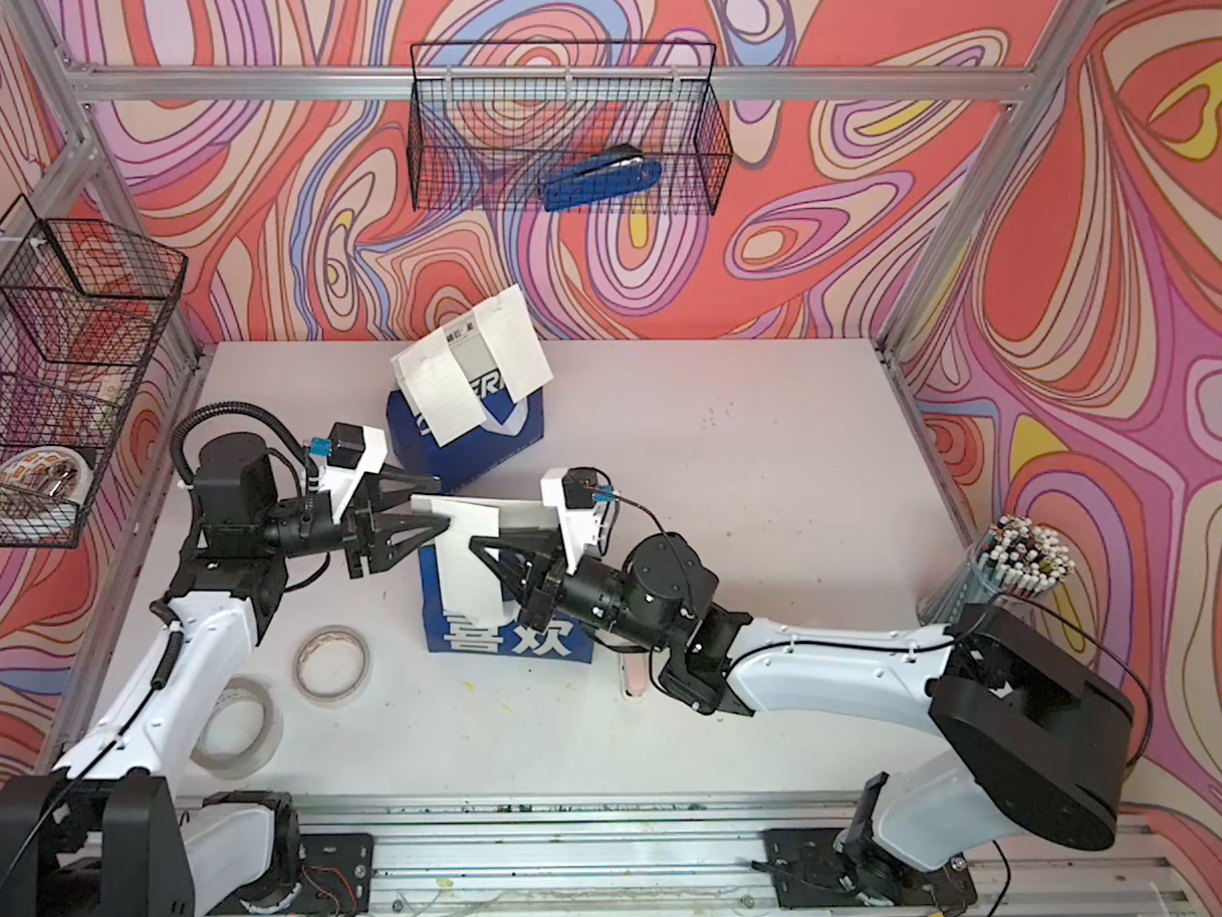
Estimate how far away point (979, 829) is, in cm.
53.7
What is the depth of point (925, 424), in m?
1.184
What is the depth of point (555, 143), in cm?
99.9
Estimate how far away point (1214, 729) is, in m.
0.695
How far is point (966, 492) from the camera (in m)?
1.086
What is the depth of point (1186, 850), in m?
0.740
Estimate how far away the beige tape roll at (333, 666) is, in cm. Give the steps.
Endpoints: (291, 666), (375, 666)
Physical span ≈ 10.2 cm
Apparent span = 375 - 291 = 84 px
Focal length ≈ 740 px
Depth = focal length × physical span / apparent span = 740 × 10.2 / 84 = 89.9 cm
